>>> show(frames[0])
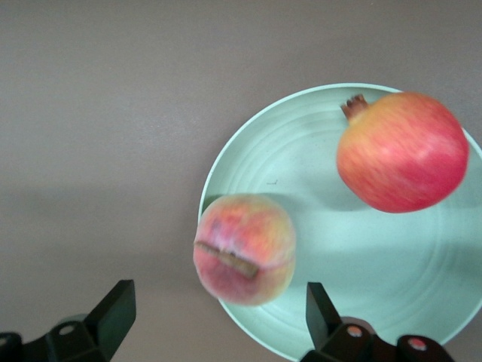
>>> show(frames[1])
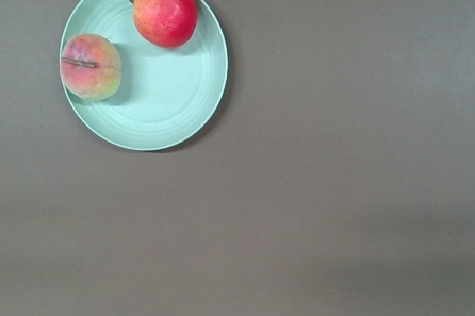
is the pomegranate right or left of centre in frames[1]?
left
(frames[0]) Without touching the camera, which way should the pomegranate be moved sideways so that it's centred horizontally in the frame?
left
